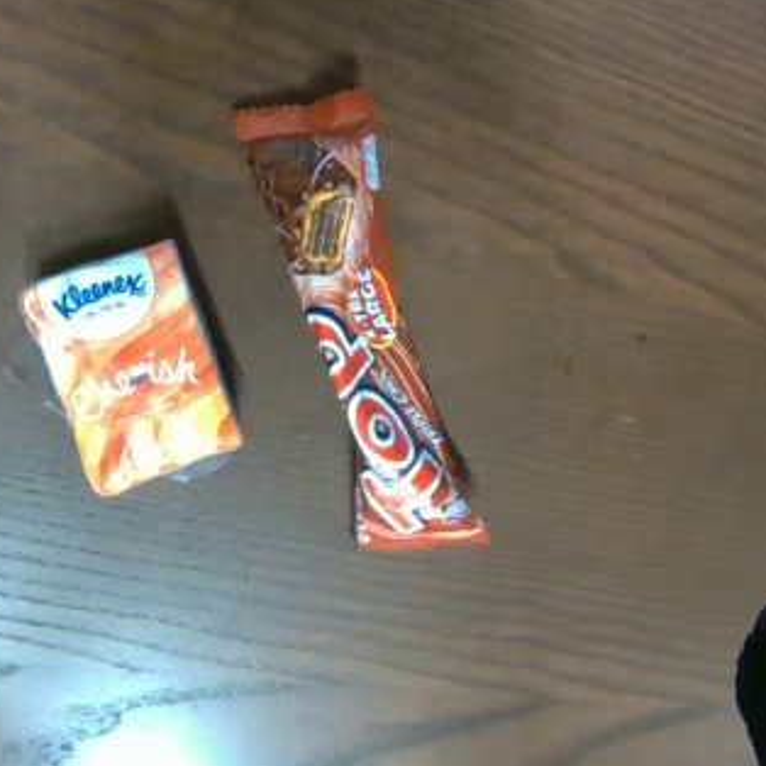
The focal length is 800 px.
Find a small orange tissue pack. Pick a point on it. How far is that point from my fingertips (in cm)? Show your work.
Where the fingertips would meet: at (351, 648), depth ~ 9.5 cm
Small orange tissue pack: at (113, 318), depth ~ 25.6 cm
Forward = object depth - fingertip depth = 25.6 - 9.5 = 16.1 cm
Right of the fingertips ~ -7.9 cm
Down from the fingertips ~ -5.0 cm
Distance = sqrt(forward**2 + right**2 + down**2) = sqrt(16.1**2 + (-7.9)**2 + (-5.0)**2) = 18.6 cm
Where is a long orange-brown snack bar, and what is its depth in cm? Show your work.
Pixel: (308, 142)
Edge pixels: (301, 107), (419, 548)
Apparent size = sqrt((419 - 301)**2 + (548 - 107)**2) = 457 px
Physical size ~ 16.6 cm
Distance = focal length * physical size / apparent size = 800 * 16.6 / 457 = 29.1 cm
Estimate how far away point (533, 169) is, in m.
0.327
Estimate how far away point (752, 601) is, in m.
0.373
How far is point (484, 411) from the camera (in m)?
0.329
